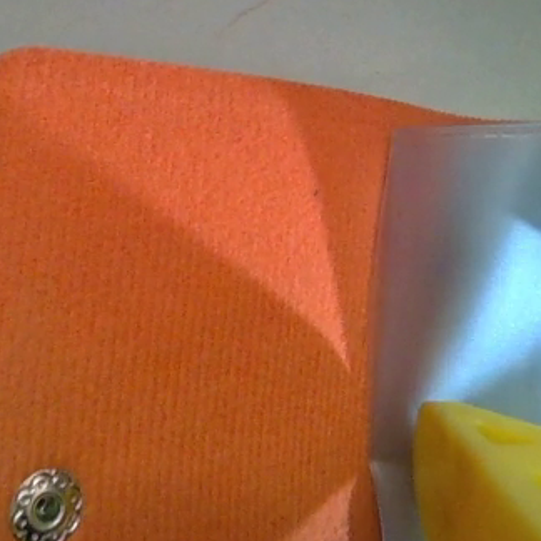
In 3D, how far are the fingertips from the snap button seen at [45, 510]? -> Approximately 3.0 centimeters
